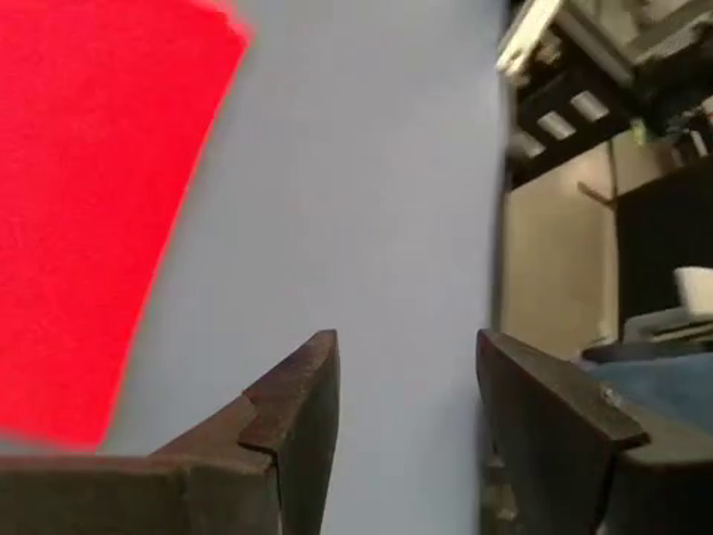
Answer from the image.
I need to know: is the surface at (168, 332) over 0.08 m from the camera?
yep
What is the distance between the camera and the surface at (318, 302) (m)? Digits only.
0.233
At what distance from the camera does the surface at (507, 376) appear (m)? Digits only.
0.085
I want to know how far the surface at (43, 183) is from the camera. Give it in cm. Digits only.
18.0
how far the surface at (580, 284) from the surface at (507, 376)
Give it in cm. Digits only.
173.2
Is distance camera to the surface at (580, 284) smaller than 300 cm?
yep
